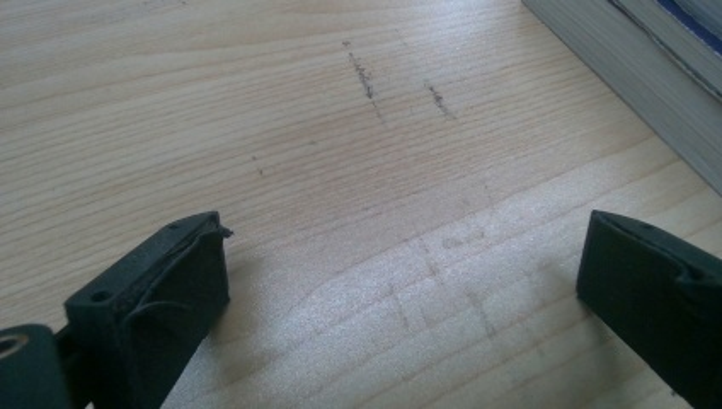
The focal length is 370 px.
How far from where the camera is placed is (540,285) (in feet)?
0.322

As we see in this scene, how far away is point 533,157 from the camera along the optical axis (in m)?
0.116

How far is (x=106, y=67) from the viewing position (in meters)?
0.139

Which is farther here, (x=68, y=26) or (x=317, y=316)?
(x=68, y=26)

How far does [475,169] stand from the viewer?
0.115m

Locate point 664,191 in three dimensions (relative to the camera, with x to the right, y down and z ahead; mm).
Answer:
(91, -4, 110)

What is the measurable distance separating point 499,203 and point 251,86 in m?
0.094

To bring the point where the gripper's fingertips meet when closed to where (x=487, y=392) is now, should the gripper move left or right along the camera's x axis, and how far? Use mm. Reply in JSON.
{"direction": "right", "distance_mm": 20}

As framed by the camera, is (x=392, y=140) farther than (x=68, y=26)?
No

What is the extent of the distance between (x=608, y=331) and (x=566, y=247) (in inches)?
0.91

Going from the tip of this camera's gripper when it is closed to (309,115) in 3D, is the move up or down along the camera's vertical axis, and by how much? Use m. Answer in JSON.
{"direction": "up", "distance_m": 0.038}

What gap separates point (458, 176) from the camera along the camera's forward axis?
0.114 metres

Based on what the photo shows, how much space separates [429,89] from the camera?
0.130 meters

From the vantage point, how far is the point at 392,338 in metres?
0.093

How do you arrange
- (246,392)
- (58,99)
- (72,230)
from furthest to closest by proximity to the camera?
1. (58,99)
2. (72,230)
3. (246,392)

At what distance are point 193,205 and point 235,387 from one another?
5.4cm

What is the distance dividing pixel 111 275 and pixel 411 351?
0.219ft

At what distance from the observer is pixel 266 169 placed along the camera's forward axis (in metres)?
0.117

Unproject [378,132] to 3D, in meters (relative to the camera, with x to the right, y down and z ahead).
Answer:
(0.006, -0.024, 0.122)

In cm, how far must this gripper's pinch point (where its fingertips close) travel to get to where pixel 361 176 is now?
1.9

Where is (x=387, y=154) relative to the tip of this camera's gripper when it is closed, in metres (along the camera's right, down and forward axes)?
(-0.001, -0.024, 0.004)

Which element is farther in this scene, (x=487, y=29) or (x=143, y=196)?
(x=487, y=29)

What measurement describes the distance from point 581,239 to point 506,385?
4.6 cm

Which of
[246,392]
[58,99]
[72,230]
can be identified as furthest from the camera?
[58,99]

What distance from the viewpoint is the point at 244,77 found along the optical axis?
0.440 ft

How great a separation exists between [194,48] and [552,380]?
0.524 ft

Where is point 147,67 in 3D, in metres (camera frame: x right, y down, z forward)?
(-0.080, -0.052, 0.138)
